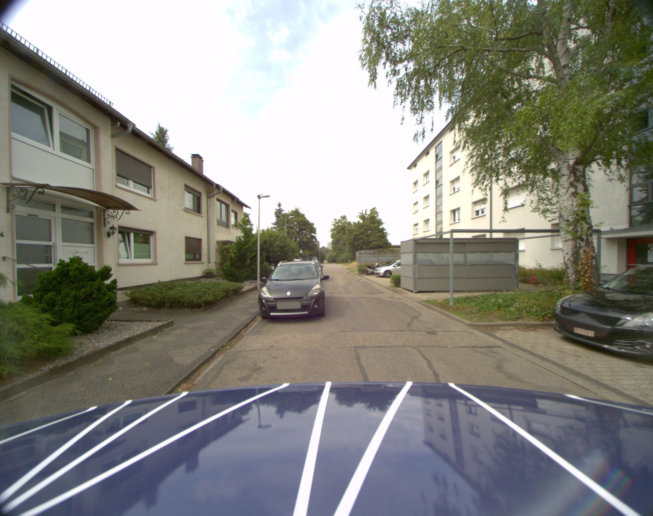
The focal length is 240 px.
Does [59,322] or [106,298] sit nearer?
[59,322]

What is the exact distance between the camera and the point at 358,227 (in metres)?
29.6

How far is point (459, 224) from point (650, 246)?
1248 cm

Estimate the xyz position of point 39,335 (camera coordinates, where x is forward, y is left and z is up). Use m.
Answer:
(3.09, 3.66, -0.99)

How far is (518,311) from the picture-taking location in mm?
5834

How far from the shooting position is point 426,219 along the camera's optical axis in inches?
1102

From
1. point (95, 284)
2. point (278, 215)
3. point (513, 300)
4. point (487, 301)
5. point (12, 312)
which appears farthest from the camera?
point (278, 215)

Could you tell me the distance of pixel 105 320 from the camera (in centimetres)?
420

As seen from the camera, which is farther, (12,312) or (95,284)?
(95,284)

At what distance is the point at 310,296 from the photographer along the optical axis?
576 cm

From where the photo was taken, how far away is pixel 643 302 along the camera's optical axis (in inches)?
152

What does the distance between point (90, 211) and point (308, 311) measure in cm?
705

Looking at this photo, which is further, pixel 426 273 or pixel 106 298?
pixel 426 273

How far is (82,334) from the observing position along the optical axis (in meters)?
3.89

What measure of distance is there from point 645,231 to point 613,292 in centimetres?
698

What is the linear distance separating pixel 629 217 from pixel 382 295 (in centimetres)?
1011

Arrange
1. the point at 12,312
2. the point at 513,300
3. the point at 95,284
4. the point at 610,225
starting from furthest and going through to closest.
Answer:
the point at 610,225 → the point at 513,300 → the point at 95,284 → the point at 12,312

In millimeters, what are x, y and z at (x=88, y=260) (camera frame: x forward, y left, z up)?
(6971, 6821, -85)

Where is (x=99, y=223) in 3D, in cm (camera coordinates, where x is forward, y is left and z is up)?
(715, 666, 100)

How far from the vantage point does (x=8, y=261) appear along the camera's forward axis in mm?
5123

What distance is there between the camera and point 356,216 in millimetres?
31226

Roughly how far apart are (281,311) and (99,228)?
6.24 m

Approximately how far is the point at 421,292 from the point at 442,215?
1911 centimetres
